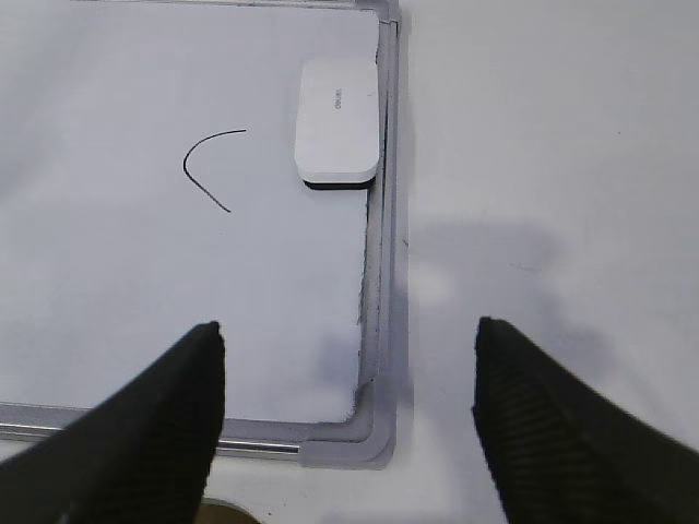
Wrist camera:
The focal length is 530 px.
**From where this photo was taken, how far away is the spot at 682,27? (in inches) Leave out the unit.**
20.9

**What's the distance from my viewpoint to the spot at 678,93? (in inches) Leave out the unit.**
18.5

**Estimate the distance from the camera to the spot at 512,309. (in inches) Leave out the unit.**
13.5

